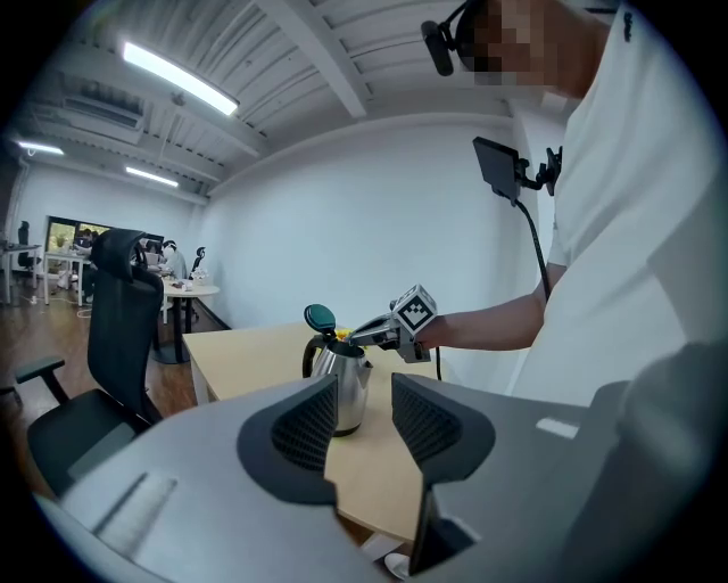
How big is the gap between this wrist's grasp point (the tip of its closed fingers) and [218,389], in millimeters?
524

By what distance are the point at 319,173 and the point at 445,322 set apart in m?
1.893

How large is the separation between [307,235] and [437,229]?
45.86 inches

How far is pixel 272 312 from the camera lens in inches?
70.05

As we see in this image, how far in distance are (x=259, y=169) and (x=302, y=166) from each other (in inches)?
43.16

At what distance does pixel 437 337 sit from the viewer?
0.333m

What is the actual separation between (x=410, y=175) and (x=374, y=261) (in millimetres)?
737

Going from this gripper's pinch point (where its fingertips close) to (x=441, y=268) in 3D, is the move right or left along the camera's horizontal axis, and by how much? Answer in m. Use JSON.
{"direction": "right", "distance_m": 0.507}

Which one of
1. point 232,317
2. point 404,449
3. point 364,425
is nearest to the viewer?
point 404,449

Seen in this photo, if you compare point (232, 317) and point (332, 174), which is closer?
point (332, 174)

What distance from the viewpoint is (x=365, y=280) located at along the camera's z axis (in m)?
1.311

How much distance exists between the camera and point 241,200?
2.270 meters

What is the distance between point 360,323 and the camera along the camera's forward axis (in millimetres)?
1319

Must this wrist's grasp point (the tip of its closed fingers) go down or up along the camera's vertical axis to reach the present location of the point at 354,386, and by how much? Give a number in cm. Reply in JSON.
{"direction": "down", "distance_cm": 14.9}

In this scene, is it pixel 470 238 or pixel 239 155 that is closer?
pixel 470 238

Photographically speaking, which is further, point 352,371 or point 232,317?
point 232,317

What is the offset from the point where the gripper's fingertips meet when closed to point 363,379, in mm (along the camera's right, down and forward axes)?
(-10, 139, 236)

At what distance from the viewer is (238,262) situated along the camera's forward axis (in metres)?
2.171

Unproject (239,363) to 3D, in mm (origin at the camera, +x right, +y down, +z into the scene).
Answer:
(-450, 264, 513)

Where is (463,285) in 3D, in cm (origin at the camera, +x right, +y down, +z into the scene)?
(64.0, -3.7, 101.8)

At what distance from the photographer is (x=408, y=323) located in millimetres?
317

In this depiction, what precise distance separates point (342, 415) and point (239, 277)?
8.368 feet

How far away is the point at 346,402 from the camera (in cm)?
32.6

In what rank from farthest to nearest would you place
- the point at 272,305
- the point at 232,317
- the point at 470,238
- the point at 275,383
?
1. the point at 232,317
2. the point at 272,305
3. the point at 470,238
4. the point at 275,383

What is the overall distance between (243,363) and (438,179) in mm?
1569

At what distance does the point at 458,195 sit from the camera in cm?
102.2

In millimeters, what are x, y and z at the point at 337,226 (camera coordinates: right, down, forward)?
(-235, -567, 1435)
